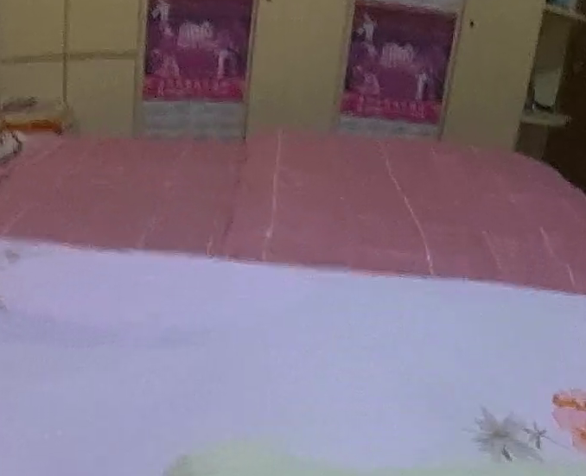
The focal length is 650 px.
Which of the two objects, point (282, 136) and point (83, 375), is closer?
point (83, 375)

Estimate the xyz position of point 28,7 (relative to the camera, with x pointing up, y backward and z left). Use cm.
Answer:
(89.9, -215.8, 95.7)

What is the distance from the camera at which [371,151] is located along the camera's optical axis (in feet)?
5.97

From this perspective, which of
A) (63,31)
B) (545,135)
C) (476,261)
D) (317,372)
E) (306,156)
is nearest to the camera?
(317,372)

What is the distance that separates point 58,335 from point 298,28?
2132mm

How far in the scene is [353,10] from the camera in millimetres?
2306

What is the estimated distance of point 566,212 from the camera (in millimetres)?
1547

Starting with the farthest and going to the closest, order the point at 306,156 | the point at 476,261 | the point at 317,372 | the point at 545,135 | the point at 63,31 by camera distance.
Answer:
1. the point at 545,135
2. the point at 63,31
3. the point at 306,156
4. the point at 476,261
5. the point at 317,372

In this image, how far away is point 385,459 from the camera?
0.29 metres

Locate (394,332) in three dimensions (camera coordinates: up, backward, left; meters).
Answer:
(-0.059, -0.408, -0.065)

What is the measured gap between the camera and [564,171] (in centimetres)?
313.5

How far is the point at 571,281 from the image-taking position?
1.17 meters

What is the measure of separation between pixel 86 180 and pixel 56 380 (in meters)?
1.32

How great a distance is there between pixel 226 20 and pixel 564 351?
6.921 ft

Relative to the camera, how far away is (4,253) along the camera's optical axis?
43.8 cm

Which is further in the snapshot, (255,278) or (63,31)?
(63,31)

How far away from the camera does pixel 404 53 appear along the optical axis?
239.0cm

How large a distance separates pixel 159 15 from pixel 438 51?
3.367 ft

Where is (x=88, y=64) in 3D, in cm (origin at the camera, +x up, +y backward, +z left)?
(67.3, -227.6, 74.4)

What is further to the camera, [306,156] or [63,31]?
[63,31]

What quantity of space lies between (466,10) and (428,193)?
1.17 meters

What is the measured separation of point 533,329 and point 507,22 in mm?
2241

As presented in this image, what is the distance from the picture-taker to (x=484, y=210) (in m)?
1.46
